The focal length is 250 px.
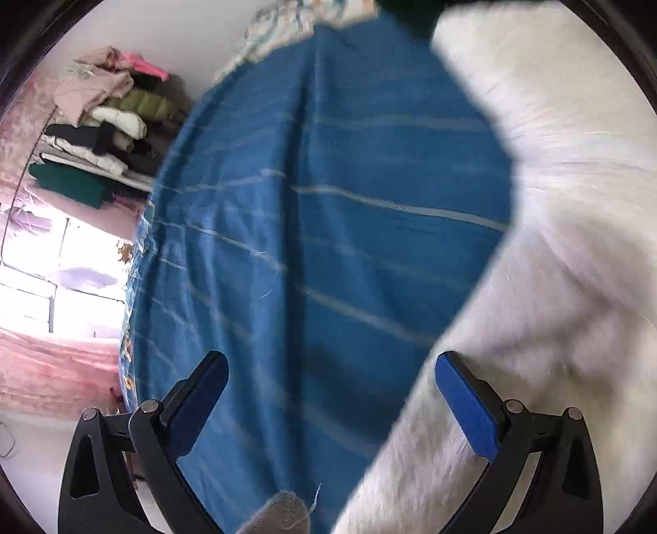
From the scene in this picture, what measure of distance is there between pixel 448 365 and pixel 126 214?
5.704 feet

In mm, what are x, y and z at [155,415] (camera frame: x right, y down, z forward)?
(-54, 41, 56)

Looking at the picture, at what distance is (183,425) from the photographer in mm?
64

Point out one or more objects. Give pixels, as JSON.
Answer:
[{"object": "blue striped bedsheet", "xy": [329, 206]}]

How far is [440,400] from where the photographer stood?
0.096 m

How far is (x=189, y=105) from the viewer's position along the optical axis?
1.226 metres

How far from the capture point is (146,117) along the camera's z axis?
88.4 cm

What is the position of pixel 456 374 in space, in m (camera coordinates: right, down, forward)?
(0.048, 0.036, 0.084)

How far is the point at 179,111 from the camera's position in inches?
46.89

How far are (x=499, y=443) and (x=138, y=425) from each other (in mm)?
104

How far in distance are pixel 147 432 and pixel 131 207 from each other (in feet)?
5.570

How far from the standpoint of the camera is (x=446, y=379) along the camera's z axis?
0.300 ft

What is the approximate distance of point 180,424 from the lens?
61 mm

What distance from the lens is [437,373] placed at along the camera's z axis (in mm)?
100
